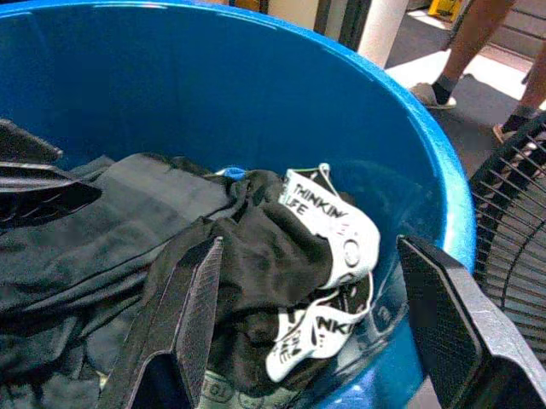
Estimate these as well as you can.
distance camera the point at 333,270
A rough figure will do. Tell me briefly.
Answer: 7 inches or so.
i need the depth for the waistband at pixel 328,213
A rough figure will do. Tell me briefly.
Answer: About 9 inches from the camera.
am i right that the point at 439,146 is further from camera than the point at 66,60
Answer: No
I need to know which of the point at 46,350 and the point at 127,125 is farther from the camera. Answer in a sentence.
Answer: The point at 127,125 is deeper.
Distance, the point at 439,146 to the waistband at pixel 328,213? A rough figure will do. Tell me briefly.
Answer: 3 inches
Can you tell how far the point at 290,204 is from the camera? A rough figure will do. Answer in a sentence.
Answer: It's roughly 10 inches from the lens.
